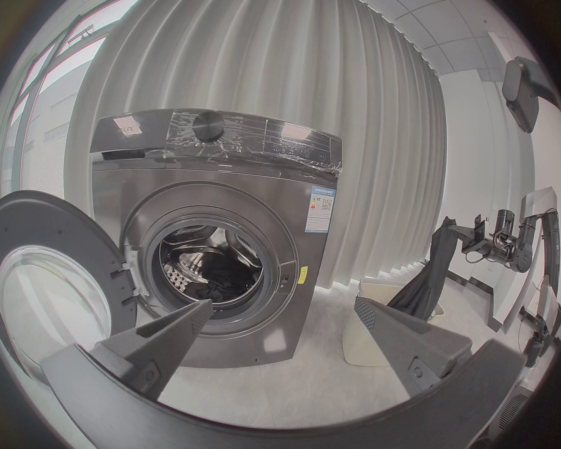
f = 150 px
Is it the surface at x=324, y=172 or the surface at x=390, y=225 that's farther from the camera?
the surface at x=390, y=225

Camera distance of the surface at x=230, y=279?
0.553 m

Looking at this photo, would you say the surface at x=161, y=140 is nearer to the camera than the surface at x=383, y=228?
yes

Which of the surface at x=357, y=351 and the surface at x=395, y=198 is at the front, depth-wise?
the surface at x=357, y=351

